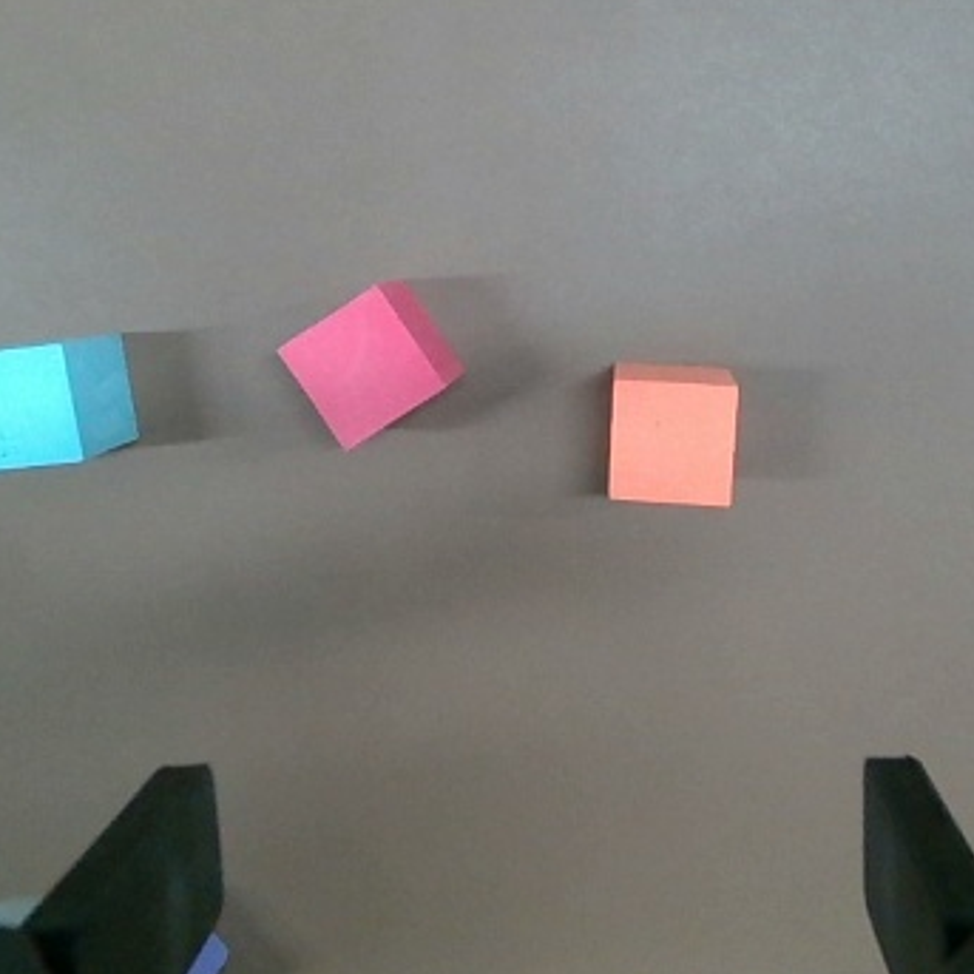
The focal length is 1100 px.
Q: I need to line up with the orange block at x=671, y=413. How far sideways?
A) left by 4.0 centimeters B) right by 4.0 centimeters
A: B)
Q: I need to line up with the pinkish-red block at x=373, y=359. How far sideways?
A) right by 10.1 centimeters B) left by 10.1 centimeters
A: B)
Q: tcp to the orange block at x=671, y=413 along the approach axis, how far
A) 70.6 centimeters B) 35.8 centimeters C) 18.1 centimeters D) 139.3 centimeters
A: B)
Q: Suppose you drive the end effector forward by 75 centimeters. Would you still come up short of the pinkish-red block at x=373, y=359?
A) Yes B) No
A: B)
